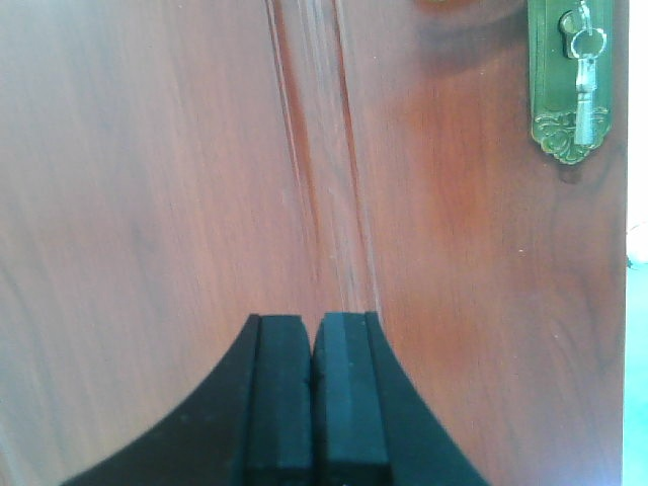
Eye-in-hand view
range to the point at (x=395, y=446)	6.7 centimeters.
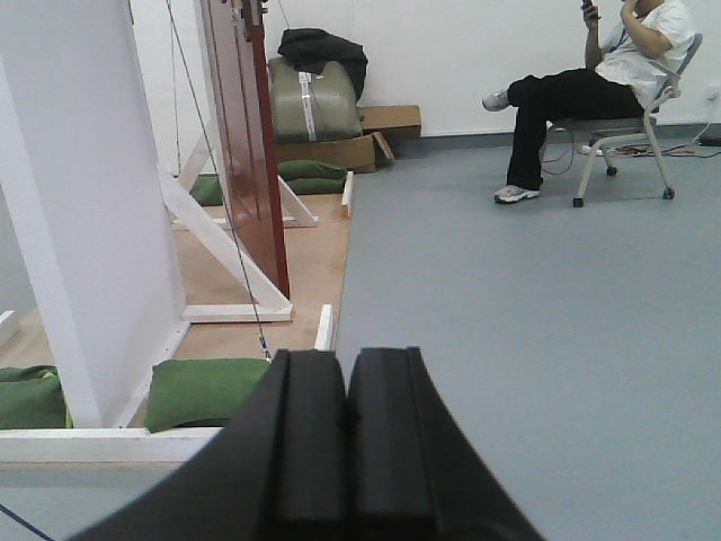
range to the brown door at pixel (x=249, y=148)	209.0 centimeters.
